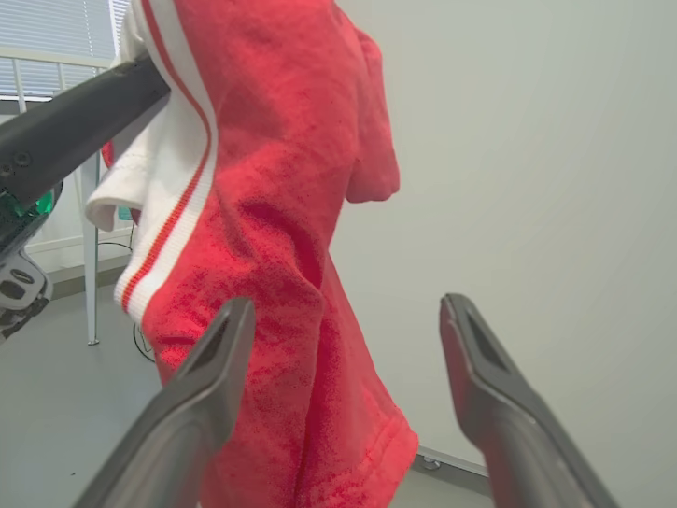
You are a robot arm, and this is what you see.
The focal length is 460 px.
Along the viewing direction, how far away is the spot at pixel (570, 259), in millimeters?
Estimated at 635mm.
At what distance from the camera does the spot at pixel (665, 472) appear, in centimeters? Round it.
Approximately 64cm.
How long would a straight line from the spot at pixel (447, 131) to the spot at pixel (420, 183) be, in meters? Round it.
I get 0.09m.
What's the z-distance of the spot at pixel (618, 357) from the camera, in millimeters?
Roughly 636mm from the viewpoint.
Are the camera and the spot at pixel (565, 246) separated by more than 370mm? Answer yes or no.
yes
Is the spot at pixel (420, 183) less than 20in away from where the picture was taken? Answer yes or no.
no
